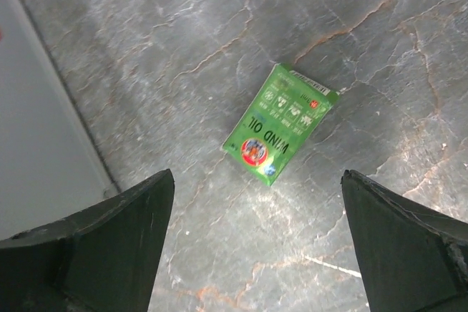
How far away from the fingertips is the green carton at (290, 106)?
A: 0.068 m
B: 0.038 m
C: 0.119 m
B
